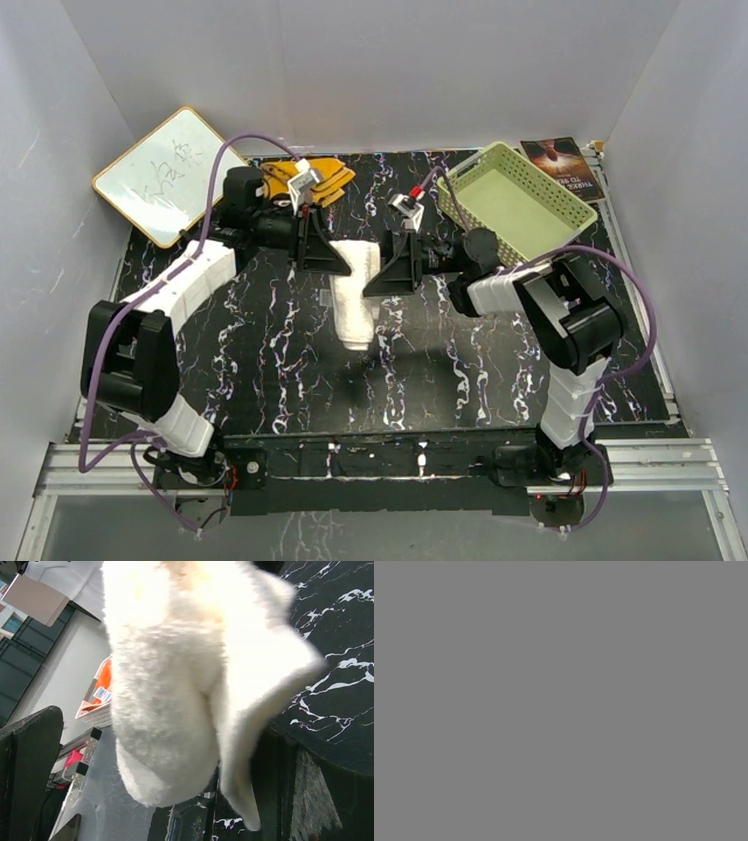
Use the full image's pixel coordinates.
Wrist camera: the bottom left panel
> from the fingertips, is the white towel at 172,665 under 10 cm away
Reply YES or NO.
YES.
